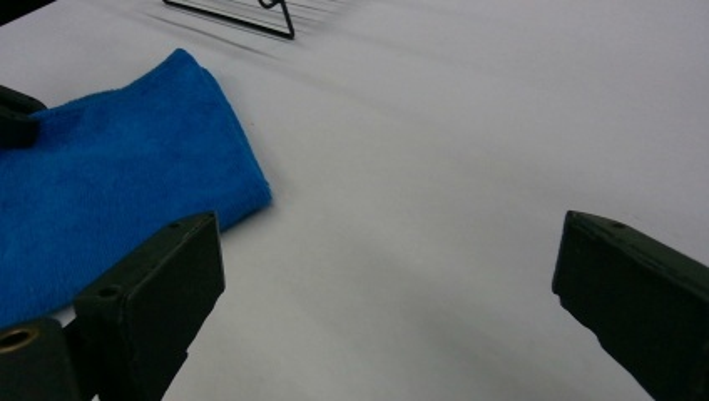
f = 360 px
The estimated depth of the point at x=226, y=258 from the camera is 184 millimetres.
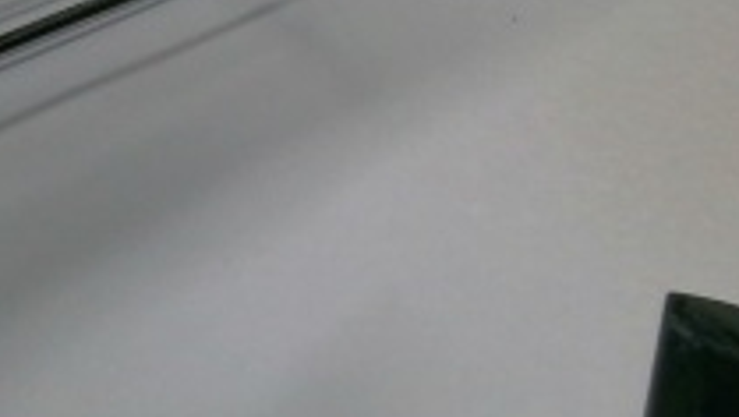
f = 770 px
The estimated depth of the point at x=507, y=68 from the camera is 246 millimetres.
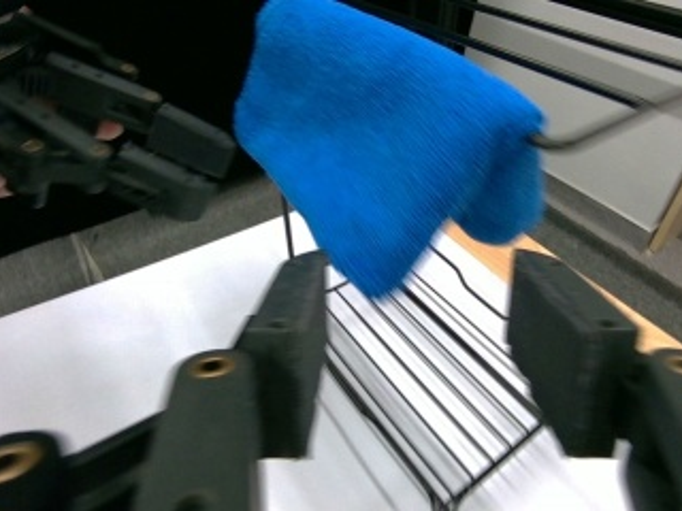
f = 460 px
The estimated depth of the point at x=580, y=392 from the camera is 70 millimetres.
